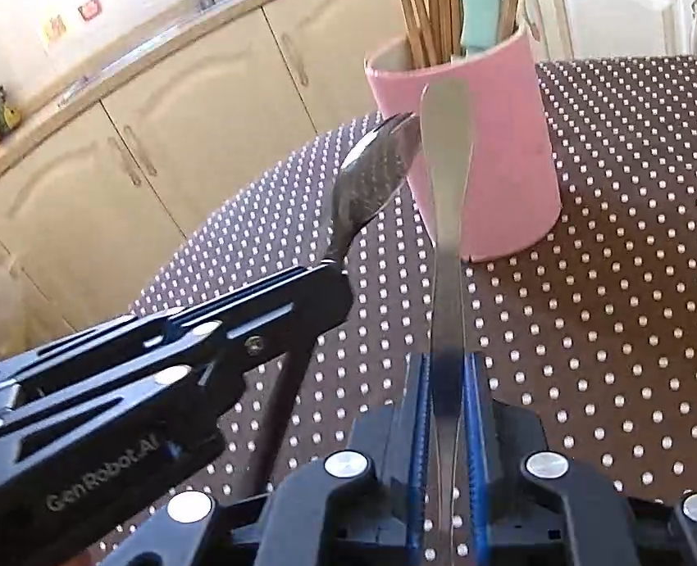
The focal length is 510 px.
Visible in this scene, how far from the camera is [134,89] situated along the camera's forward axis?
102.2 centimetres

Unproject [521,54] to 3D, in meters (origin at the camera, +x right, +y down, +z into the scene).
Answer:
(0.074, -0.101, 0.197)

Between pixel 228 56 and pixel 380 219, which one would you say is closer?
pixel 380 219

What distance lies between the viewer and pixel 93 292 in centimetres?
122.4

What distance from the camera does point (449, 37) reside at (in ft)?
0.776

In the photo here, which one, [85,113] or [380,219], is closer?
[380,219]

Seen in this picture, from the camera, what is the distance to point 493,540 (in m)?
0.068

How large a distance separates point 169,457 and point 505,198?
202 mm

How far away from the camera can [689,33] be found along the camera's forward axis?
54.9 centimetres

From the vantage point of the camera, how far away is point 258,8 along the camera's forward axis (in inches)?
40.54

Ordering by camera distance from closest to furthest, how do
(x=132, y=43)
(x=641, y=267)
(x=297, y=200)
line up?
(x=641, y=267)
(x=297, y=200)
(x=132, y=43)

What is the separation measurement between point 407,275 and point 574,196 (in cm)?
10.7

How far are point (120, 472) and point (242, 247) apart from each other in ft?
1.007

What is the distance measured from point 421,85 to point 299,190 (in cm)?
20.6

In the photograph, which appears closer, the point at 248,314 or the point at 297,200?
the point at 248,314

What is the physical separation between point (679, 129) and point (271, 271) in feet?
0.954

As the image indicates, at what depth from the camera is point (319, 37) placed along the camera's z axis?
3.660ft

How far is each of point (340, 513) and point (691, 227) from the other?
235mm

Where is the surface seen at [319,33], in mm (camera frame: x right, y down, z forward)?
(-89, -591, 1111)

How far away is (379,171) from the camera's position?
16.4 cm

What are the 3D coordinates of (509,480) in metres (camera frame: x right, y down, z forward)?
(0.026, 0.034, 0.077)

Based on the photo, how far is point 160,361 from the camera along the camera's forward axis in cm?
10.0

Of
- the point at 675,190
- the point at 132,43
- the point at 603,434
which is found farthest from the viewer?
the point at 132,43
